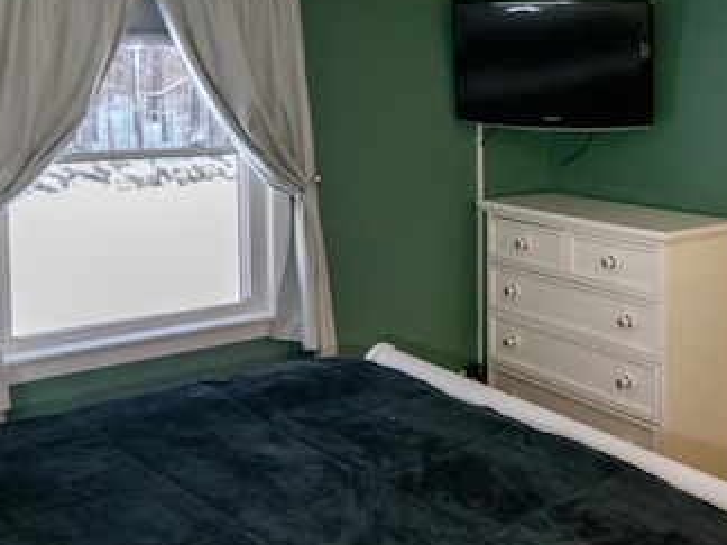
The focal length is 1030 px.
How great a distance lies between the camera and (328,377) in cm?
309

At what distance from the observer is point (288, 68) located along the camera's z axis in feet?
12.1

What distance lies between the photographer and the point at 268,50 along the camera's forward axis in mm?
3648

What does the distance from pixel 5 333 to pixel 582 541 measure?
216 centimetres

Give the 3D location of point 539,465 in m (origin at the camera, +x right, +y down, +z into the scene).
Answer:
(0.40, 0.44, 2.33)

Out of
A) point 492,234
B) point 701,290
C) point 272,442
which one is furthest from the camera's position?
point 492,234

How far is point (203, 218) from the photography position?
380cm

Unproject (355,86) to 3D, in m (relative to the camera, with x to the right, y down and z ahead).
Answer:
(-0.02, -0.69, 3.95)

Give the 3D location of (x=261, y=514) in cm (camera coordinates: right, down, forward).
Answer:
(-21, 51, 219)

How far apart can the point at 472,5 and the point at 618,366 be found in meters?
1.48

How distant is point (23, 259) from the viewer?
3.47 meters

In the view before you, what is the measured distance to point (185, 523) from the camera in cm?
216

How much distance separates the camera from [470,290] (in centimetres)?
434

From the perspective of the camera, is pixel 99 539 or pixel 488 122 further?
pixel 488 122

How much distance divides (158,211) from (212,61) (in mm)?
553

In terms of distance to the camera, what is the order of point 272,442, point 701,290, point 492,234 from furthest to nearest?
point 492,234
point 701,290
point 272,442

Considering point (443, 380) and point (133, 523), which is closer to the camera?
point (133, 523)

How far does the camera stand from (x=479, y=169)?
14.1ft

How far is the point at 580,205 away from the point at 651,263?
72 cm

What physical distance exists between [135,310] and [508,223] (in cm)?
146

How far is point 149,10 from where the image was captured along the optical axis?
11.7 ft

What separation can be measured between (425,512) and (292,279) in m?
1.80

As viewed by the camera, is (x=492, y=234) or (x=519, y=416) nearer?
(x=519, y=416)
